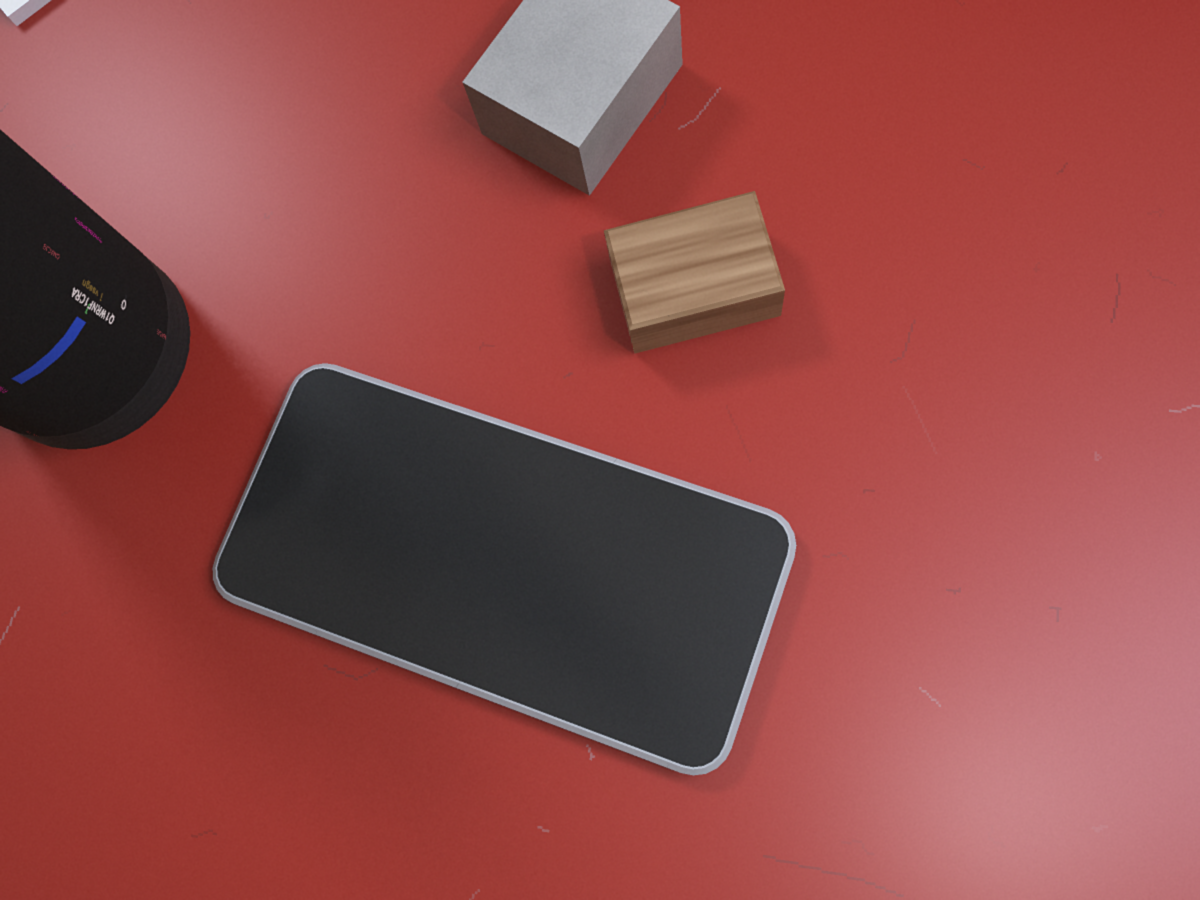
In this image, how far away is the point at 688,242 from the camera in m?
0.32

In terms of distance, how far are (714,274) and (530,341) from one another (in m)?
0.06

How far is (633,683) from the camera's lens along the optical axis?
0.30 m

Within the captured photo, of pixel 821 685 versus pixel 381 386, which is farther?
pixel 381 386

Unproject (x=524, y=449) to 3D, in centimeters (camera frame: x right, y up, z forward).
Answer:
(-2.1, 0.0, 32.1)

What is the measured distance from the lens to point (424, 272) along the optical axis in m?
0.35

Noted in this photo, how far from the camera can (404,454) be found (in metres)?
0.32

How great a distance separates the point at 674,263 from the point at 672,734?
12.5 cm

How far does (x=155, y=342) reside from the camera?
0.33 m

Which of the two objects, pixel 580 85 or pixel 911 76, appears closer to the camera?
pixel 580 85

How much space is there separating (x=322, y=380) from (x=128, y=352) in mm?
52

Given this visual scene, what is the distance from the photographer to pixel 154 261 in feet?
1.17

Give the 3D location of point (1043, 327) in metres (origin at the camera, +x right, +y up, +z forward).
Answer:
(0.124, 0.034, 0.325)

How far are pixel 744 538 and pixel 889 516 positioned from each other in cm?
4.1

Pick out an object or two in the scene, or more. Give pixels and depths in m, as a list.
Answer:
- phone (510,565): 0.314 m

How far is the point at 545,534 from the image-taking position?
0.32 metres

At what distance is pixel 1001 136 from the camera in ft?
1.12

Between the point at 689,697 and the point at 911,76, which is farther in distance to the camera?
the point at 911,76
